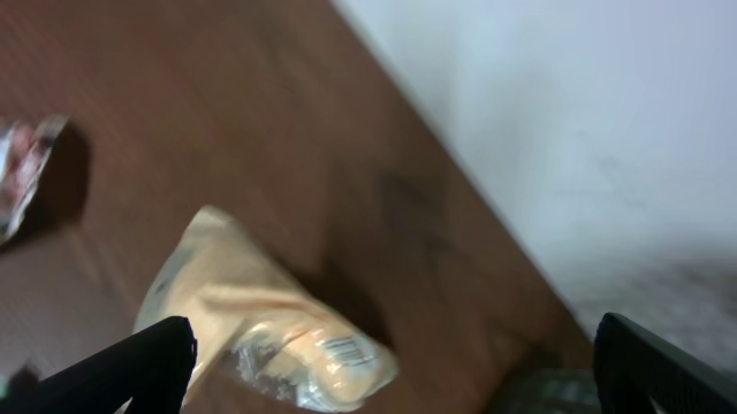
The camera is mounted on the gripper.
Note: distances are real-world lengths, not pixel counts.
Straight-line distance, pixel (701, 305) to pixel (217, 212): 441 millimeters.
Pixel (456, 314) is at a depth of 392 millimeters.
Pixel (633, 261) and pixel (188, 90) are 451 millimeters apart.
Along the camera's viewing axis, pixel (610, 230) is 357 millimeters out.
Of pixel (188, 90) and pixel (516, 166), the one in front from the camera's view is pixel (188, 90).
Pixel (633, 261) has a depth from the camera of 359 millimeters.
Seen from the camera, pixel (217, 212) lies at a depth of 322 millimeters.
Looking through the camera, pixel (701, 305) is about 335 millimeters away.
